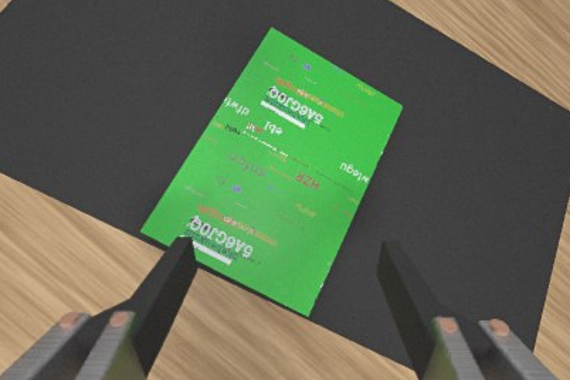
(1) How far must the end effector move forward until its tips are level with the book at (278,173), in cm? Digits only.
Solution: 9.8
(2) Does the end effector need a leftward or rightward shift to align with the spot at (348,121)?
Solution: right
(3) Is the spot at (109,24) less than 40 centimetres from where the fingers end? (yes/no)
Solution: Yes.
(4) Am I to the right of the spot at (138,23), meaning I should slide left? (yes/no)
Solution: Yes.
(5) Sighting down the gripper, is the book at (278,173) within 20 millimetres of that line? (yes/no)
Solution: Yes.
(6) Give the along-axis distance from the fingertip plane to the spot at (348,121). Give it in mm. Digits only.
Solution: 136
